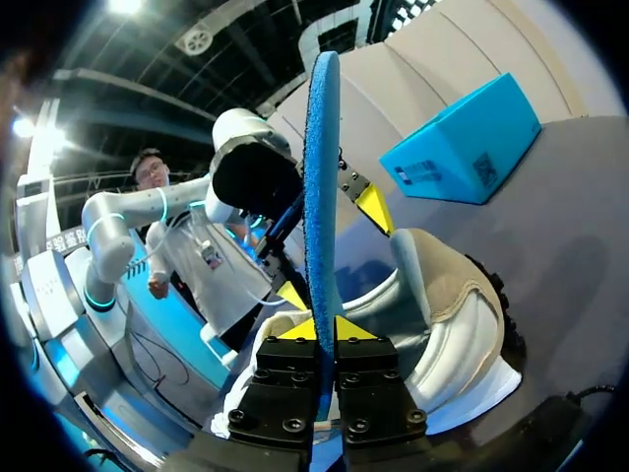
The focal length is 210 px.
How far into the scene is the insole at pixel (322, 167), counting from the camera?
I'd estimate 0.065 meters.
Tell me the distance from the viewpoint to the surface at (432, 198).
About 0.411 meters.
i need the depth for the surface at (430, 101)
1.463 meters or so.
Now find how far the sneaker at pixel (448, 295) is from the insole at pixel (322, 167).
About 0.065 meters.
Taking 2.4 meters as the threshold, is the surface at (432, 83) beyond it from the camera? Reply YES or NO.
NO
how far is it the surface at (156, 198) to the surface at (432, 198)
I get 0.720 meters.
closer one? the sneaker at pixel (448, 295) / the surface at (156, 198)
Going with the sneaker at pixel (448, 295).
